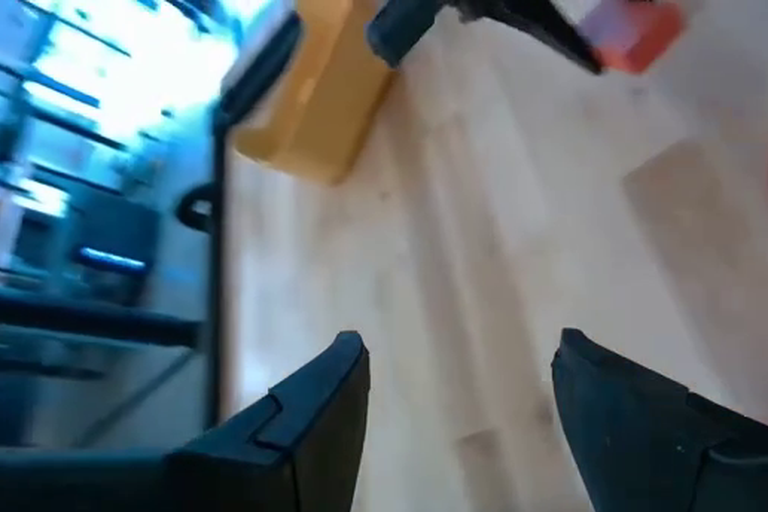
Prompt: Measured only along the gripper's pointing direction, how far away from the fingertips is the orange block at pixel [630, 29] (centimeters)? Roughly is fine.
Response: 15

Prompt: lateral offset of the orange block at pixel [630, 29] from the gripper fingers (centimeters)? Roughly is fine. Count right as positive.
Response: 9

